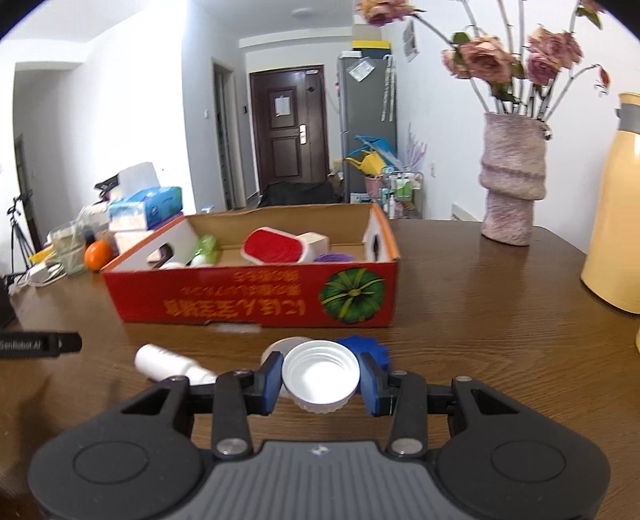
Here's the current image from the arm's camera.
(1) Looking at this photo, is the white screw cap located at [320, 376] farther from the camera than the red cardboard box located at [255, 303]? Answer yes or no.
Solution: no
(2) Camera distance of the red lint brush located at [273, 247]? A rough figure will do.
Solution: about 39 centimetres
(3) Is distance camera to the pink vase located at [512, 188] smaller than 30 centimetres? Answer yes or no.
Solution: no
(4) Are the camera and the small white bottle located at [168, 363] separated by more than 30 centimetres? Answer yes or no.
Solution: no
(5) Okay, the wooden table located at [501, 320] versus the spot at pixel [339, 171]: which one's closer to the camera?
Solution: the wooden table located at [501, 320]
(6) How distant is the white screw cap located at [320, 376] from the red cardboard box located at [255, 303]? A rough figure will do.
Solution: about 16 centimetres
